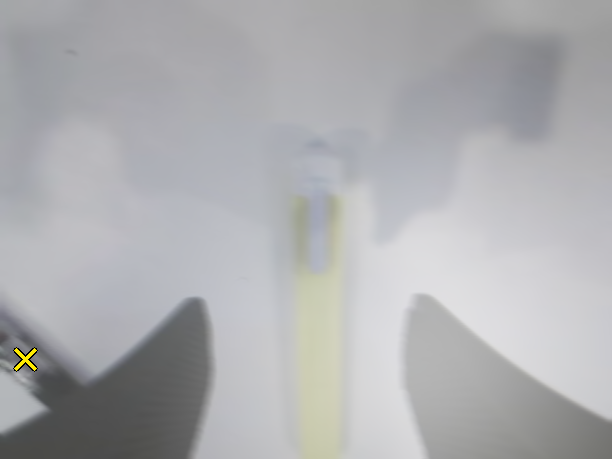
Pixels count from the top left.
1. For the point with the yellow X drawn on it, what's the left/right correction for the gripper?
3.9 inches to the left.
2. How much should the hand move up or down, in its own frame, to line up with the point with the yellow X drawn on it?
1.7 inches down.
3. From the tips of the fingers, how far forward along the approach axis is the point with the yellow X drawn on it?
1.4 inches.
